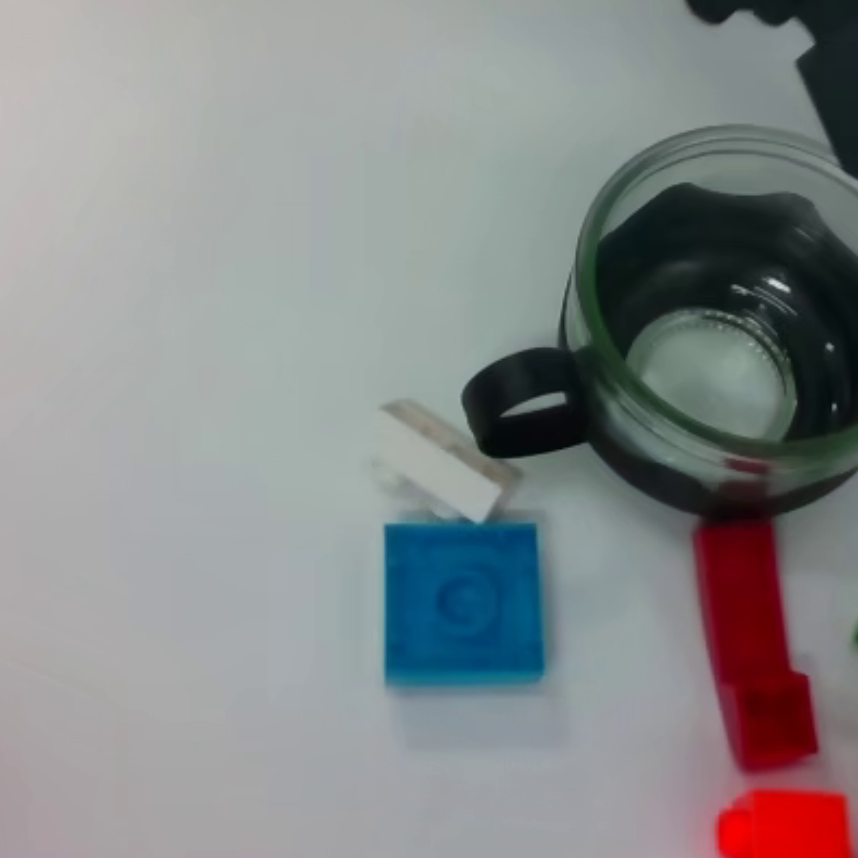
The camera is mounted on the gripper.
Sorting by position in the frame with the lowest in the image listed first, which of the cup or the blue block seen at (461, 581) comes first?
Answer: The blue block
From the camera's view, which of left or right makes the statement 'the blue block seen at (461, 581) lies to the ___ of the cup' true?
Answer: Left
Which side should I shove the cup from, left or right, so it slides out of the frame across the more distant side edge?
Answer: Right
